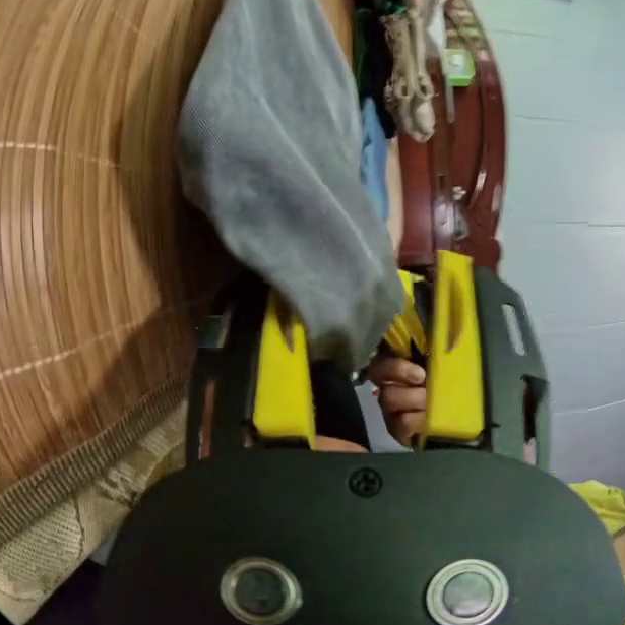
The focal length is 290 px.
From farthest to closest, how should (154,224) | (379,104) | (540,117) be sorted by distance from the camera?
(540,117)
(379,104)
(154,224)

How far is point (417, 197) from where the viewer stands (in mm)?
1024

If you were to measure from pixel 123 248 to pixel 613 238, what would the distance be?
1877 mm

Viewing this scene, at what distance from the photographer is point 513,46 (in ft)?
2.690

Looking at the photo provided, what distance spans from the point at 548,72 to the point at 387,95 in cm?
121.8

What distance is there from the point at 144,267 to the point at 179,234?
2.7cm

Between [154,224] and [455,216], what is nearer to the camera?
[154,224]

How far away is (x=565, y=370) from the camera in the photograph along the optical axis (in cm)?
121.1

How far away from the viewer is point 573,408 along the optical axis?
4.128ft

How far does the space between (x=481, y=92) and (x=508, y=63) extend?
0.310 m

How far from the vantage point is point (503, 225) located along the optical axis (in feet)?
3.687

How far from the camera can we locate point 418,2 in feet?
1.600

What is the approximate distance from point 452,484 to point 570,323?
5.644 ft

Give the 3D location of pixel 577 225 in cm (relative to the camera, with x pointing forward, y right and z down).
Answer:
(99.4, 132.7, -39.1)

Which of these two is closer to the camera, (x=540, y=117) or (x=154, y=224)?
(x=154, y=224)

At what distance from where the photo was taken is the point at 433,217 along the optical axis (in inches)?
41.28

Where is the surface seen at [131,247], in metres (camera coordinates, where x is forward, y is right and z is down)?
(0.115, -0.082, -0.025)

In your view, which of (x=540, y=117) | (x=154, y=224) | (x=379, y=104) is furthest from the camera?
(x=540, y=117)

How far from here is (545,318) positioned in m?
1.173

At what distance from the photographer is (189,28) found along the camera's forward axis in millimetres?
106

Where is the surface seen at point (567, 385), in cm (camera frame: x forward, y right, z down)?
(123.1, 143.4, 50.6)

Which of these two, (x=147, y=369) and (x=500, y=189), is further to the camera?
(x=500, y=189)

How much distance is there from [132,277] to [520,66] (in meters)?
1.823
